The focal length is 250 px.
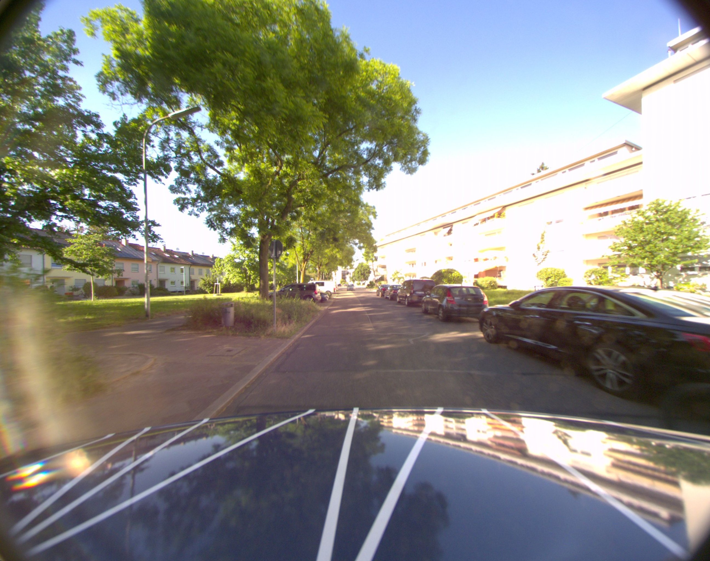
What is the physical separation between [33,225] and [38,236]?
3.69 m

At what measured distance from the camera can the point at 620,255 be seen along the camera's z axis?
19741mm

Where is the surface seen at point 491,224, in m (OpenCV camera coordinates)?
(19.14, -8.35, 35.48)

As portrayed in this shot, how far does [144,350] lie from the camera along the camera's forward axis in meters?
6.17

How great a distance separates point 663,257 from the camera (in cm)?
1769

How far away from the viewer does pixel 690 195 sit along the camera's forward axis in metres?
18.9

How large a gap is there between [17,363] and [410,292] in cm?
1470

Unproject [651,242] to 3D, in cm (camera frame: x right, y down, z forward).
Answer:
(2132, -294, 1804)

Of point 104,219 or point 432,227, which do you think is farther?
point 432,227

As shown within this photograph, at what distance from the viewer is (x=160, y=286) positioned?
44032 millimetres

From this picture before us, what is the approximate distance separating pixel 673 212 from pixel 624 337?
85.8ft

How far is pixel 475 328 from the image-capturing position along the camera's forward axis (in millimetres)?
9676

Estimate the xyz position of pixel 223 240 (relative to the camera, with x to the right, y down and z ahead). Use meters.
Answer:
(-5.74, -1.86, 10.78)

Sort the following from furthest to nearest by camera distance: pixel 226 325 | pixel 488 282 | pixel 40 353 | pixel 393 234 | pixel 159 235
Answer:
pixel 393 234
pixel 488 282
pixel 159 235
pixel 226 325
pixel 40 353

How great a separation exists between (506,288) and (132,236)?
3920 cm

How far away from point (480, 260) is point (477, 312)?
33.8 m

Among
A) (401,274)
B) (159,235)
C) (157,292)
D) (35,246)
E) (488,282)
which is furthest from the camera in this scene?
(401,274)

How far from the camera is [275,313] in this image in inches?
349

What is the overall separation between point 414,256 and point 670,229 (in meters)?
37.2

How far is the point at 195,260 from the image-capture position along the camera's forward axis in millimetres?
57067

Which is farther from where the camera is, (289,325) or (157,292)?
(157,292)

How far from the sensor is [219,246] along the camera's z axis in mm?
10940

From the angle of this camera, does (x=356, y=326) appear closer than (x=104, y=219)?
Yes
